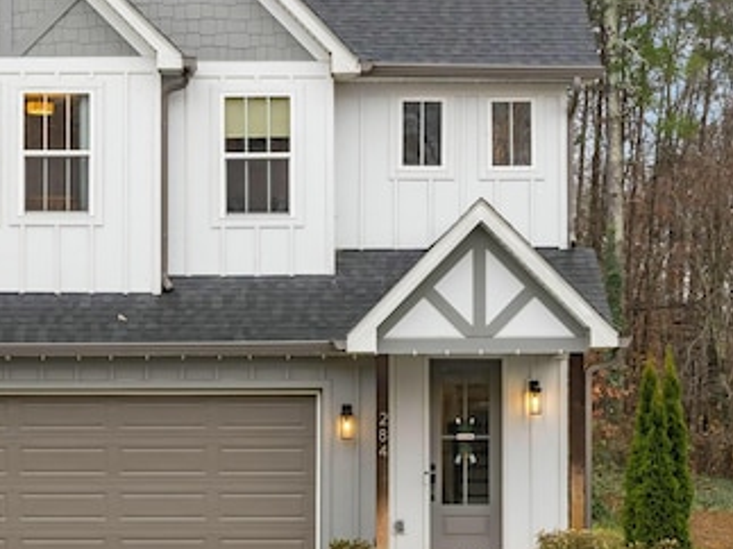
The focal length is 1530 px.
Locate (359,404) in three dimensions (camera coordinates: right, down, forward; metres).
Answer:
(-0.08, 1.36, 16.20)

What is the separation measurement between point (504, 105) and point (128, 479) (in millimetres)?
5868

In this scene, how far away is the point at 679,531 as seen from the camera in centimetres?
1518

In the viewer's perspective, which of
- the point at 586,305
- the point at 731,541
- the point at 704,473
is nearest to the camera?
the point at 586,305

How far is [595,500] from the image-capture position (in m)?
23.3

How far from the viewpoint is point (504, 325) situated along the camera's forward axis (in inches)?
609

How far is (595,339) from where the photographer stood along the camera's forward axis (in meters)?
15.3

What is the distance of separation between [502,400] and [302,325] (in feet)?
7.59

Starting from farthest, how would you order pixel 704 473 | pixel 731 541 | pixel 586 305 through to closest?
pixel 704 473 > pixel 731 541 > pixel 586 305

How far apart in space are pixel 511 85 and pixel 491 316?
3.14 m

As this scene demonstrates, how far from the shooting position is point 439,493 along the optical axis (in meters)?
16.5

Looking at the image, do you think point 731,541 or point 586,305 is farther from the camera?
point 731,541

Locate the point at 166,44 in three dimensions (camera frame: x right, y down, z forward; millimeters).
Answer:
(-2087, -2414, 15902)

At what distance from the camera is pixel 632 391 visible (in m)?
30.1

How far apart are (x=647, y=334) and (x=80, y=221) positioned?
20.0m

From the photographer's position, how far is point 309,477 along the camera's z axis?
16284 millimetres

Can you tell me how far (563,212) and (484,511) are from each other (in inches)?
136

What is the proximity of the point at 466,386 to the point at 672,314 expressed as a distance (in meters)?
18.0

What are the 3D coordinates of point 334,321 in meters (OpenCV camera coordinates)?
(-0.33, 0.48, 16.06)

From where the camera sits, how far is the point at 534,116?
1735cm

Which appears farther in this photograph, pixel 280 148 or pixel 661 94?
pixel 661 94

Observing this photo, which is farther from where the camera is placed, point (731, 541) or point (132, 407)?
point (731, 541)

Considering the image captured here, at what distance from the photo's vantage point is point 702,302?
108ft
